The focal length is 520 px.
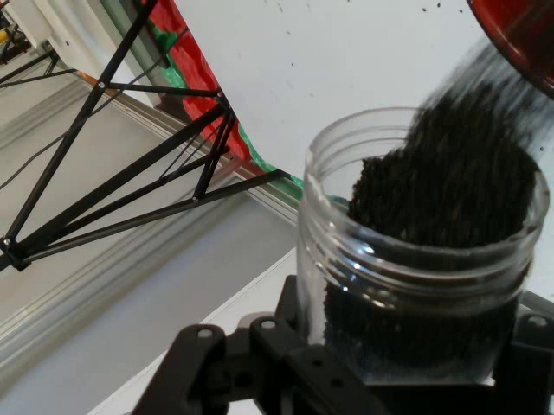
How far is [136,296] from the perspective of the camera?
3.453ft

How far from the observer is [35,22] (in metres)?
1.91

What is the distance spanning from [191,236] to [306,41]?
71.9 cm

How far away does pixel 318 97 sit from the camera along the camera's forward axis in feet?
1.76

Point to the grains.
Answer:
(441, 181)

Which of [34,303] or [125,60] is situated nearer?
[34,303]

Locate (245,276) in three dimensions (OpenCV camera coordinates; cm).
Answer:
(-5.9, 12.7, 97.4)

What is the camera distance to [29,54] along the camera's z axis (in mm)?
2865

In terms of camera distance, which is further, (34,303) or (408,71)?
(34,303)

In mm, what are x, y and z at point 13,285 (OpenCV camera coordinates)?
(-595, 176, 1194)

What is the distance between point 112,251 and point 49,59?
213.0 centimetres

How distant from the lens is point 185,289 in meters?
1.02

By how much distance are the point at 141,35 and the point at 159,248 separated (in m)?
0.47

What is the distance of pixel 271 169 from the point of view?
101.4 cm

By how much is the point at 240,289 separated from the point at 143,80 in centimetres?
62.2

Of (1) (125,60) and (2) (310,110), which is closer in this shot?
(2) (310,110)

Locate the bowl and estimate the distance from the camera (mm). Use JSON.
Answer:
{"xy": [519, 35], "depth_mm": 218}

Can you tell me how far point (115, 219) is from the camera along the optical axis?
1.29 m

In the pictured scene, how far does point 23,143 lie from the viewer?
2.35 m
